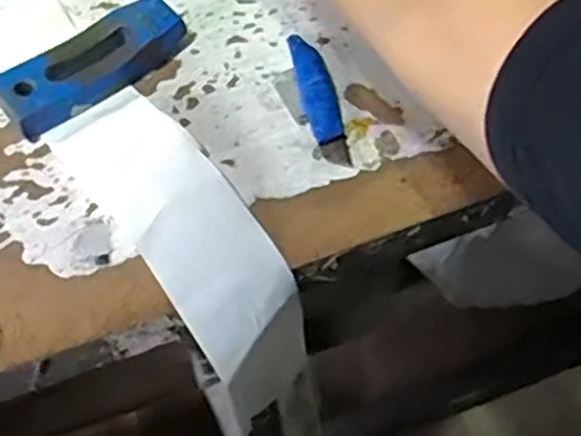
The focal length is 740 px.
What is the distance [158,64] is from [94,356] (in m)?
0.21

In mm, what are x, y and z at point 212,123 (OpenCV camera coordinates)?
(-54, -65, 497)

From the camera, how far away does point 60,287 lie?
17.07 inches

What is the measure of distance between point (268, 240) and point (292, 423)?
0.17 meters

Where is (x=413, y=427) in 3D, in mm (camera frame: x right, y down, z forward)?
(147, 254, 915)

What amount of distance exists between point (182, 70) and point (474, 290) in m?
0.40

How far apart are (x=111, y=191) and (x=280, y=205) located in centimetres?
10.8

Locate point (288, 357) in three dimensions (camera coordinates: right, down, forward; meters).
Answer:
(-0.002, 0.098, 0.522)

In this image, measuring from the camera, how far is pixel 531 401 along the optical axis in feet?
2.95

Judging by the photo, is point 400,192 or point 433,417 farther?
point 433,417

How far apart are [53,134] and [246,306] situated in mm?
179

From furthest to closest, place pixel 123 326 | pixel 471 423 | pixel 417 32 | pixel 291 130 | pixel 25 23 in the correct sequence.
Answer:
pixel 471 423 > pixel 25 23 > pixel 291 130 > pixel 123 326 > pixel 417 32

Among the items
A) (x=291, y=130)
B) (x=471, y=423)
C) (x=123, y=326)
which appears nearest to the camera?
(x=123, y=326)

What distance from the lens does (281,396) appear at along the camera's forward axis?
523 mm

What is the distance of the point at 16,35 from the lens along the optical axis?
536 mm

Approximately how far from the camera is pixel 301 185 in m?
0.47

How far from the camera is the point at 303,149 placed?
1.580ft

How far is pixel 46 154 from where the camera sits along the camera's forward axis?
0.48 metres

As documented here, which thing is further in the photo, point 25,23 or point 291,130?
point 25,23

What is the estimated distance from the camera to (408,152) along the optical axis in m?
0.48

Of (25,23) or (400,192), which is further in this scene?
(25,23)

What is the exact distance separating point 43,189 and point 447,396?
63.2cm

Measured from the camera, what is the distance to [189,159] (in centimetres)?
46.2
